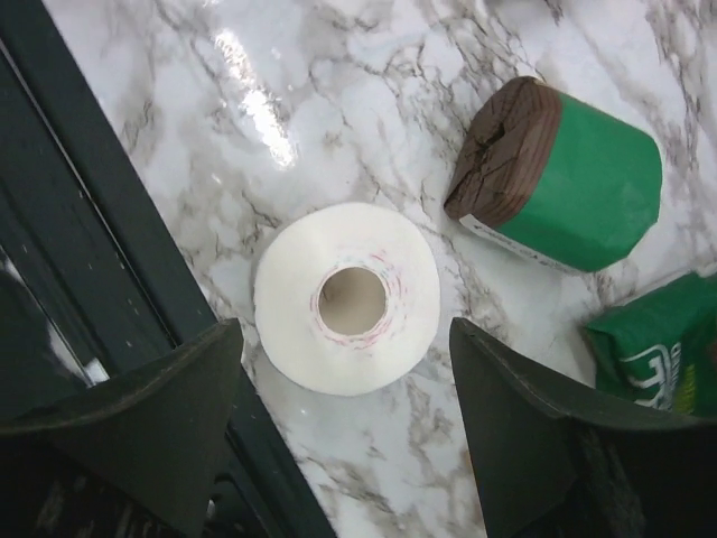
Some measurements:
Tell me the along-axis distance from the gripper's tips to the white paper towel roll. -> 7.1 cm
